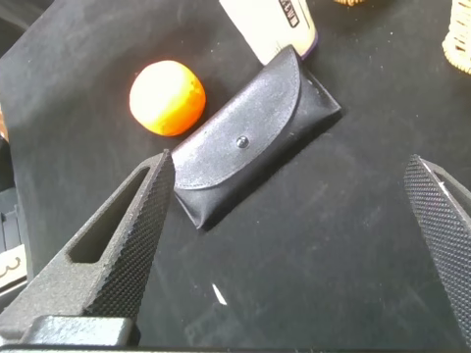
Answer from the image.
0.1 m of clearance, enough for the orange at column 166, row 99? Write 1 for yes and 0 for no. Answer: 1
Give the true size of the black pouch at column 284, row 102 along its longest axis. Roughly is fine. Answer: Approx. 0.16 m
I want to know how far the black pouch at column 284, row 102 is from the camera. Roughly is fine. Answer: Approx. 0.26 m
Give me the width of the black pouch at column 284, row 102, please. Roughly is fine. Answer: Approx. 0.06 m
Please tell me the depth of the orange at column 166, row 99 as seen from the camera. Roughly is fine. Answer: Approx. 0.30 m
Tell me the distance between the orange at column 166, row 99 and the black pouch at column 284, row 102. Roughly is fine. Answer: Approx. 0.12 m
